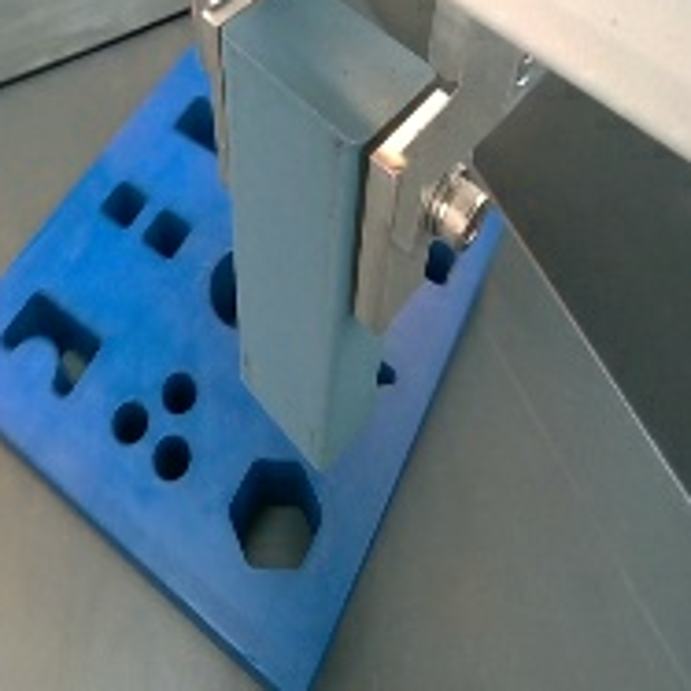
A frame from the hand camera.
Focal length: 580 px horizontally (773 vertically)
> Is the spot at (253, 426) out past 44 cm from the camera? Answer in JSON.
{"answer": false}
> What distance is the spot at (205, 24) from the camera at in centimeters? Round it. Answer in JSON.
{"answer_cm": 12}
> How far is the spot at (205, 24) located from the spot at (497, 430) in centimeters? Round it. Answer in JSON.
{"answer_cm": 27}
